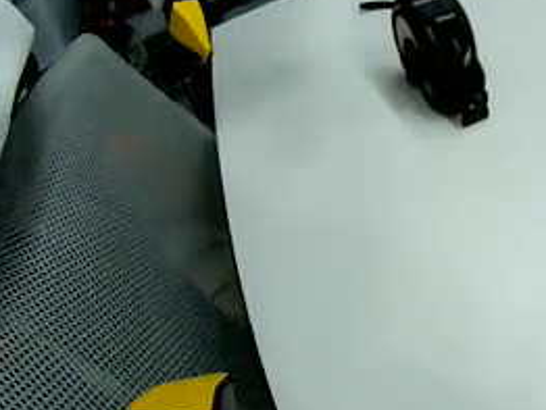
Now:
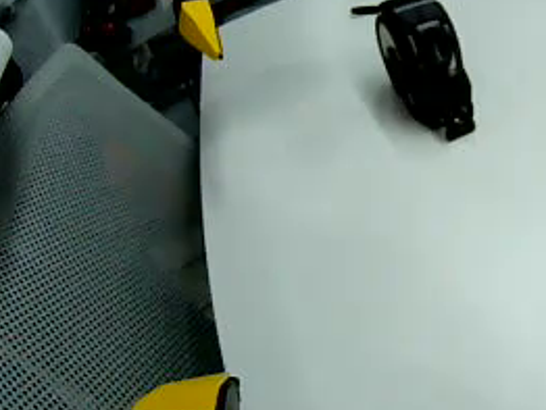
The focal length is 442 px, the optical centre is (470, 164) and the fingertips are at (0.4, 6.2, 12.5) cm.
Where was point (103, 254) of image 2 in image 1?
[126, 238]
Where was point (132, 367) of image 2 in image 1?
[156, 349]
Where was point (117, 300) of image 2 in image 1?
[141, 283]
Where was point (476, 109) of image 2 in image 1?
[490, 97]
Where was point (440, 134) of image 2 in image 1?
[456, 120]
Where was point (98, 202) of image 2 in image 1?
[120, 189]
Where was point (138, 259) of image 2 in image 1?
[161, 242]
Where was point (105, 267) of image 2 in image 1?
[128, 250]
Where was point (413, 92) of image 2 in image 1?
[430, 81]
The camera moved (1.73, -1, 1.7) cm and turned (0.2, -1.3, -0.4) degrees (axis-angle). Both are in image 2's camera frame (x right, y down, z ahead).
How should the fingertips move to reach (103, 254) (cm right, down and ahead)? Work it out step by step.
In image 1: (126, 238)
Lens distortion: too large to triangulate
Estimated depth ≈ 19.2 cm
Right of the camera ≈ -21.9 cm
Down from the camera ≈ 5.4 cm
Offset = (right, down, depth) − fingertips = (-21.9, 5.4, 19.2) − (0.4, 6.2, 12.5) = (-22.3, -0.8, 6.7) cm
Between the fingers? no
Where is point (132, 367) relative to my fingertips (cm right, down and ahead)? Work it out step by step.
In image 1: (156, 349)
Lens distortion: too large to triangulate
Estimated depth ≈ 16.7 cm
Right of the camera ≈ -18.2 cm
Down from the camera ≈ 10.9 cm
Offset = (right, down, depth) − fingertips = (-18.2, 10.9, 16.7) − (0.4, 6.2, 12.5) = (-18.6, 4.7, 4.2) cm
Between the fingers? no
